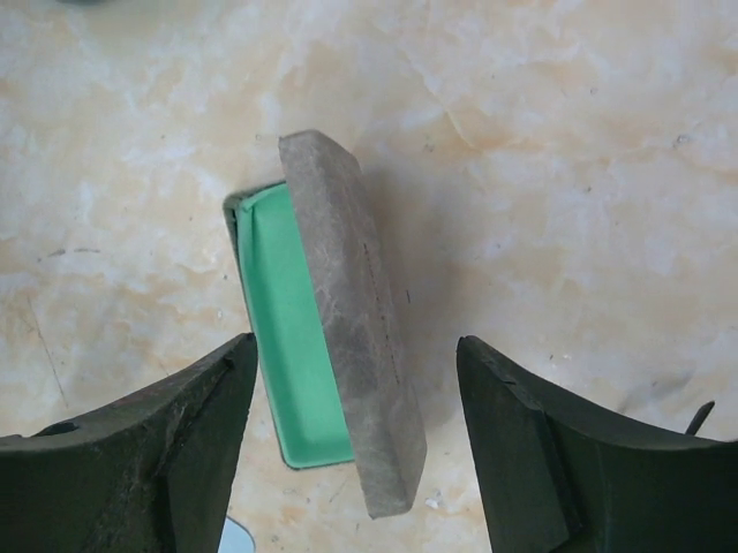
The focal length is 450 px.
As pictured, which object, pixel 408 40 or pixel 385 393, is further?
pixel 408 40

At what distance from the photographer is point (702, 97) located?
0.224 metres

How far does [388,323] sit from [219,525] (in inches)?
4.80

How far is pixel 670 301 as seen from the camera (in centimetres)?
23.1

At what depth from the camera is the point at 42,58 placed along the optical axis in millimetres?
291

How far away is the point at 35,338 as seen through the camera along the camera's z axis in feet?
0.986

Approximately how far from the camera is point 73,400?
0.297m

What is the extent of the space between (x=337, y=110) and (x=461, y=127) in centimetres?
7.1

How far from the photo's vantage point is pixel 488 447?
112 millimetres

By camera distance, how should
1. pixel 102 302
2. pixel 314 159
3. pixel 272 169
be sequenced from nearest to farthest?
1. pixel 314 159
2. pixel 272 169
3. pixel 102 302

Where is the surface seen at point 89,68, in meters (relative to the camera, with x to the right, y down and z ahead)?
(-0.179, -0.135, 0.285)

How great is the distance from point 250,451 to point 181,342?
80 millimetres

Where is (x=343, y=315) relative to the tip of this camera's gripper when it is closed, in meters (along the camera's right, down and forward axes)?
(-0.006, -0.007, 0.027)

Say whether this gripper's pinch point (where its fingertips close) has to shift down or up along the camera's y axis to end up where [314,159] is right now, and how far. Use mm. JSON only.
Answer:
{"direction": "up", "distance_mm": 67}

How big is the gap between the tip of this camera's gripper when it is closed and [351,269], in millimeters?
37

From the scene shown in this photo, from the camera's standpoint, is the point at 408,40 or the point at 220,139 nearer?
the point at 408,40

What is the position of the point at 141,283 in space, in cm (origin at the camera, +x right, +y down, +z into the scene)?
(-14.4, 0.2, 28.5)

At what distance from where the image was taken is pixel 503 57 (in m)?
0.240

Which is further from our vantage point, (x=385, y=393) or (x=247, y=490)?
(x=247, y=490)

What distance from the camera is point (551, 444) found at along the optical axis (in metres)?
0.075

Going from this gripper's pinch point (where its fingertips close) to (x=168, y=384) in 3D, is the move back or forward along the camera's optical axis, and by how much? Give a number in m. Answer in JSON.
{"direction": "back", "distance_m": 0.051}

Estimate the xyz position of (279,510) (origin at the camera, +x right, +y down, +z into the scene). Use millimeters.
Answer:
(-55, 141, 274)

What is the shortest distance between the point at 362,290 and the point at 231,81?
6.68 inches

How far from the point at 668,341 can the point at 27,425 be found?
1.315 ft

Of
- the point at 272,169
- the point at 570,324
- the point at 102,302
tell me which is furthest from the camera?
the point at 102,302

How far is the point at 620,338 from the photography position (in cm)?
23.6

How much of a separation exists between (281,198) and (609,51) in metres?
0.191
